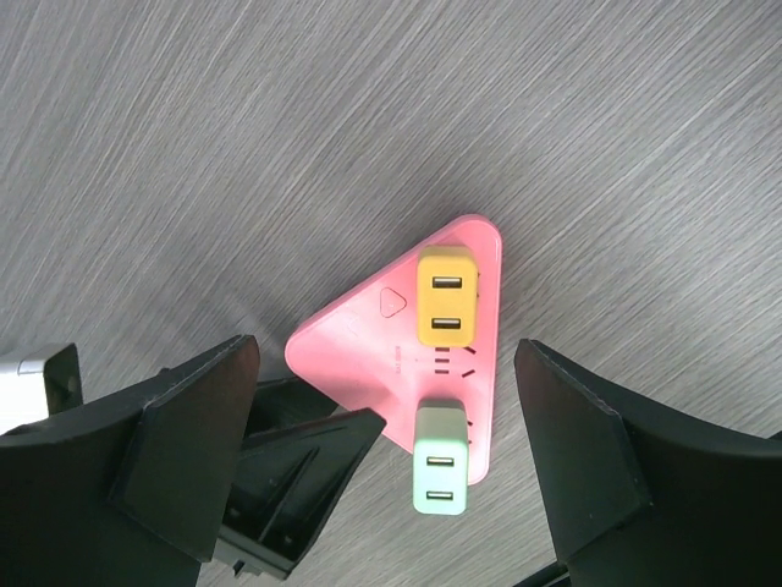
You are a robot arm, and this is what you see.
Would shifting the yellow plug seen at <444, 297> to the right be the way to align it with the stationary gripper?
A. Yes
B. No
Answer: B
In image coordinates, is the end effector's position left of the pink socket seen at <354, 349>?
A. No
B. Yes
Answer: A
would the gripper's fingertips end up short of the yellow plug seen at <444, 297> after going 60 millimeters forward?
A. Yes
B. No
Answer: B
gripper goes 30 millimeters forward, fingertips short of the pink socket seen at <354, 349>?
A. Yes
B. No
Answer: A
